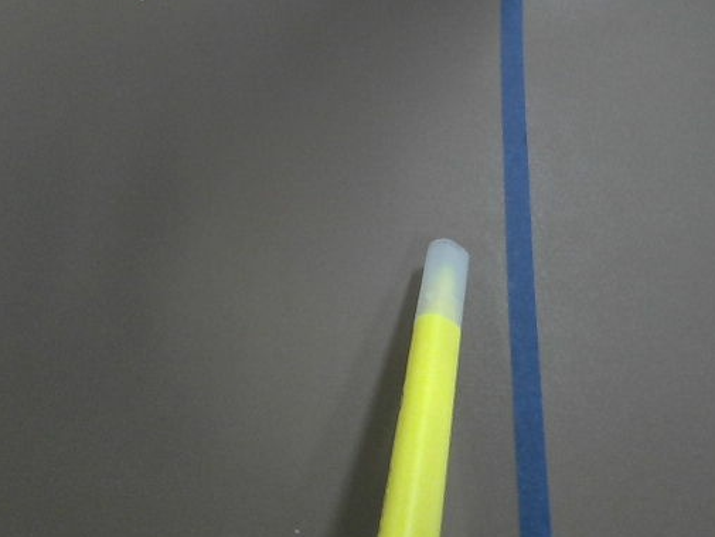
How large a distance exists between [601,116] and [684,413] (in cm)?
12.4

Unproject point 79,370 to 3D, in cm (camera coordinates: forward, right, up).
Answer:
(20.7, -8.8, -3.2)

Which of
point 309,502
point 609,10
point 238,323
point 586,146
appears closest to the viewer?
point 309,502

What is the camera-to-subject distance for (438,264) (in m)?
0.23

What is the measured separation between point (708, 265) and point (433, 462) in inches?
5.81

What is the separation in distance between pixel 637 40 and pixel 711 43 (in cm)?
3.5

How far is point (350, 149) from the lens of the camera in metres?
0.26

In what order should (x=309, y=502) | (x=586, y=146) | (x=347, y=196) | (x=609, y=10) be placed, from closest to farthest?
(x=309, y=502)
(x=347, y=196)
(x=586, y=146)
(x=609, y=10)

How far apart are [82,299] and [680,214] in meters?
0.22

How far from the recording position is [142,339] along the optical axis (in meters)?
0.21

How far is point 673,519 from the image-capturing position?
20.6cm

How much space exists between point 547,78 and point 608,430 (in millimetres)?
149

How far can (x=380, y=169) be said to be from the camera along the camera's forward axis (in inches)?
9.94

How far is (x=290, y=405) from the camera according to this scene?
20.9 centimetres

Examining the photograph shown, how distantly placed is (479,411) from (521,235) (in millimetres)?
70

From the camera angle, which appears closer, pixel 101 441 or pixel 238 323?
pixel 101 441

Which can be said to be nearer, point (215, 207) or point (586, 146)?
point (215, 207)

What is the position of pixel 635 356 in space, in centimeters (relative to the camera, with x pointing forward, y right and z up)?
(23.0, 9.7, -3.1)

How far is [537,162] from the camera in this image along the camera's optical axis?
0.26 m

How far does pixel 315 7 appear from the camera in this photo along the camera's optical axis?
0.28 metres

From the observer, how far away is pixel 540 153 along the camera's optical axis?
0.868 feet

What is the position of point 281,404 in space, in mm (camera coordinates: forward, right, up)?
(209, -25, -44)
